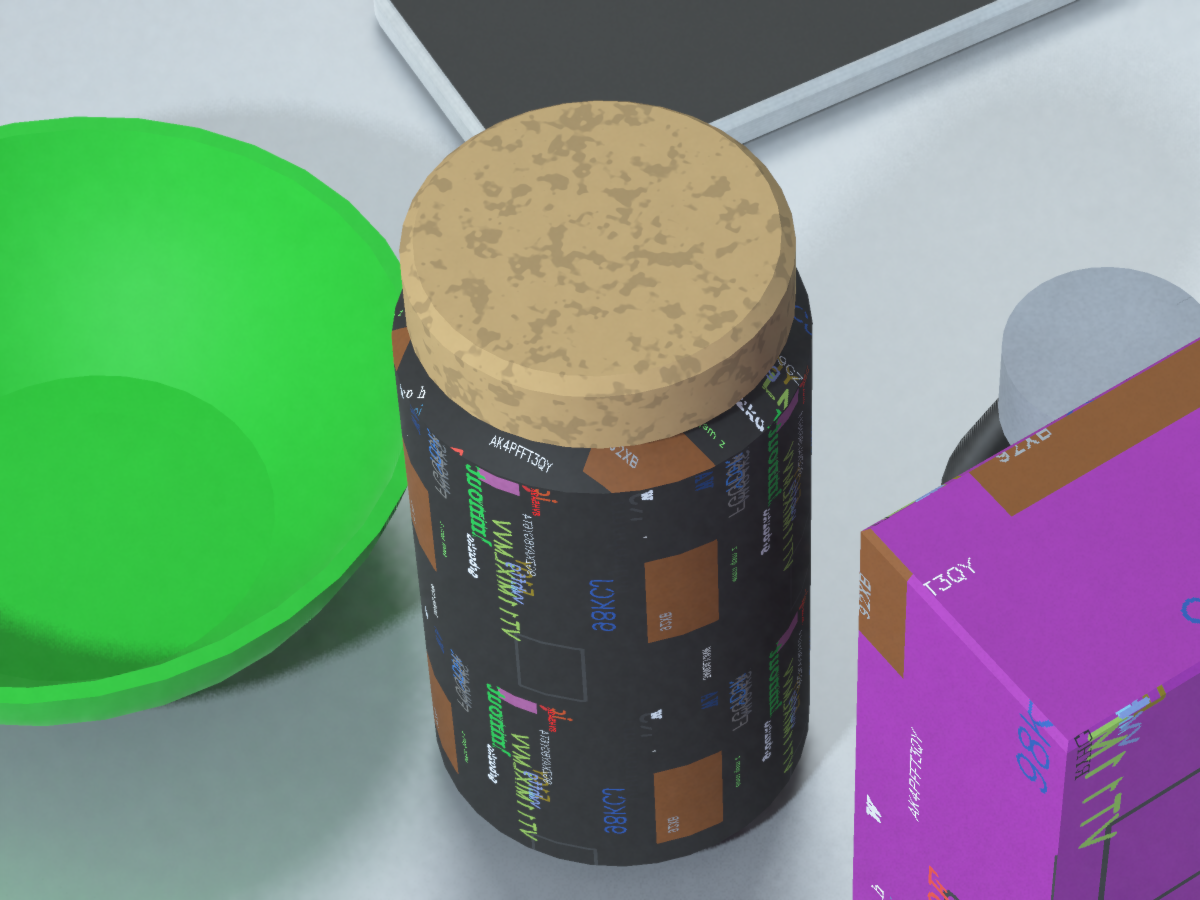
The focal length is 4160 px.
range to the spot at pixel (1075,530) ... 18.4in
proximity winner the jar near (609,477) vs the spot at pixel (138,398) ... the jar near (609,477)
distance camera to the spot at pixel (739,708) ... 24.7in
